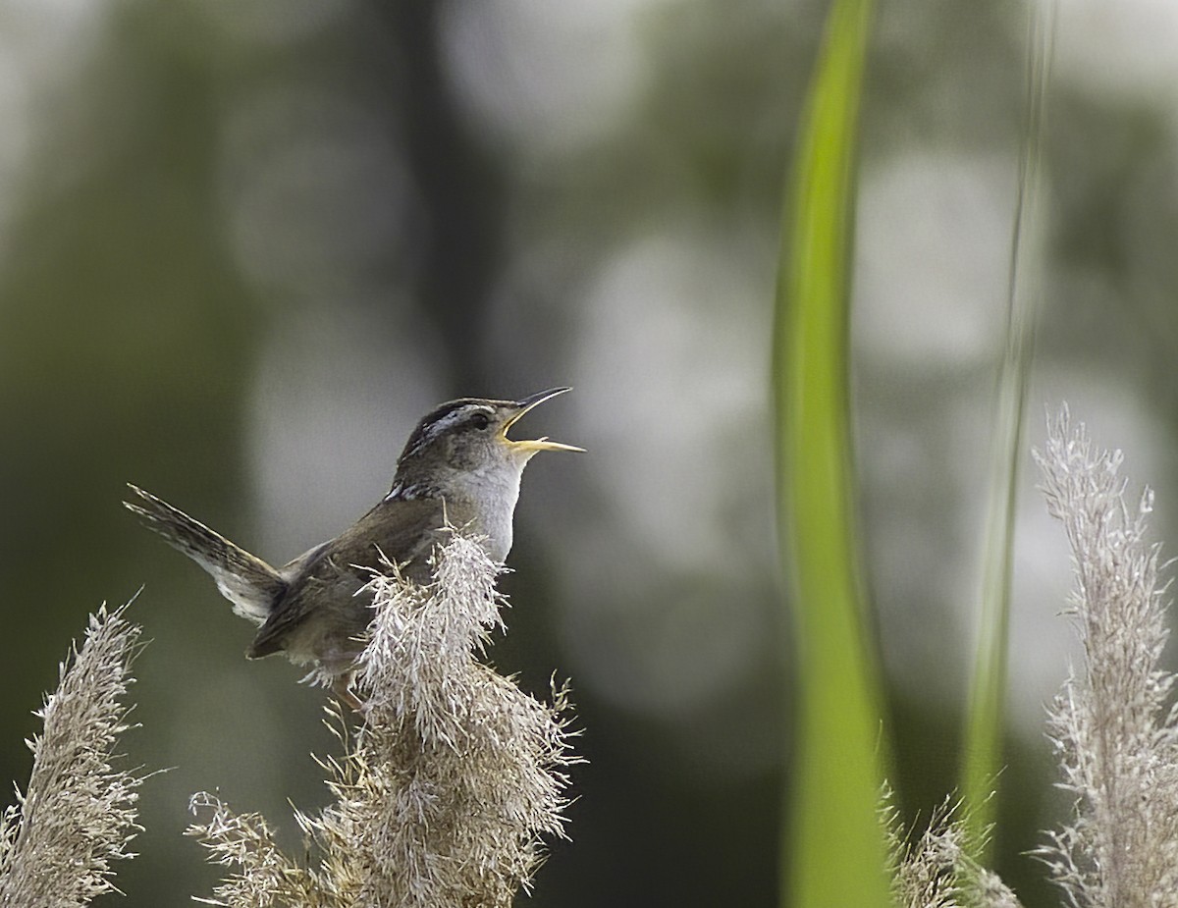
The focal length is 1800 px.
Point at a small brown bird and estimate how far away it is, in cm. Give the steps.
Pixel: (396, 529)
Edges: (234, 611), (565, 388)
Size in the image = sqrt((565 - 234)**2 + (611 - 388)**2) = 399 px
Physical size ~ 9.0 cm
Depth = focal length * physical size / size in the image = 1800 * 9.0 / 399 = 40.6 cm
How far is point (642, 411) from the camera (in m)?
0.43
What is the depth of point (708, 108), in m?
0.44
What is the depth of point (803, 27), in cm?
43.9
